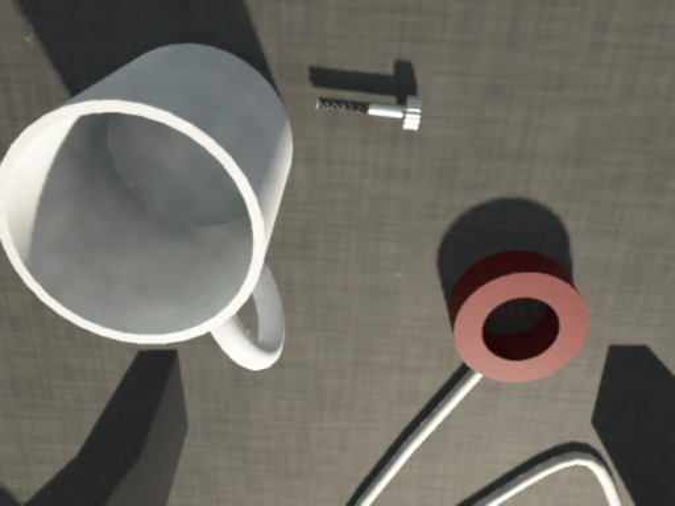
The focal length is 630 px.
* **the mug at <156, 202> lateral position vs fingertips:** left 0.080 m
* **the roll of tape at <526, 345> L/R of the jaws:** right
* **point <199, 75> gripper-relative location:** left 0.050 m, up 0.026 m and forward 0.117 m
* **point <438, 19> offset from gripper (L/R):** right 0.029 m
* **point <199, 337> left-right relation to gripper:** left
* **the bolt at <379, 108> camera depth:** 0.232 m
